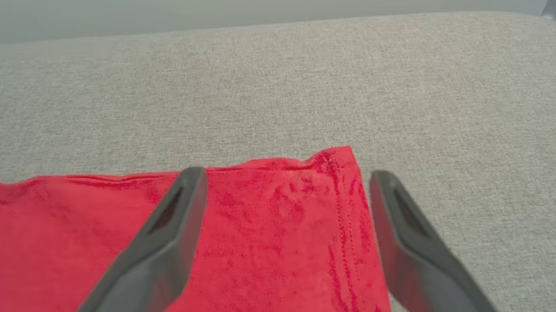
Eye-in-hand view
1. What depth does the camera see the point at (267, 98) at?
Roughly 11.8 in from the viewpoint.
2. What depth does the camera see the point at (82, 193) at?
Roughly 9.4 in from the viewpoint.
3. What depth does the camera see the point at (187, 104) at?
Roughly 11.7 in from the viewpoint.
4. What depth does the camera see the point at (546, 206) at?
Roughly 9.2 in from the viewpoint.
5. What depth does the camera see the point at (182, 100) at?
Roughly 11.8 in from the viewpoint.
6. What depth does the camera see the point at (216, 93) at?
Roughly 12.0 in from the viewpoint.
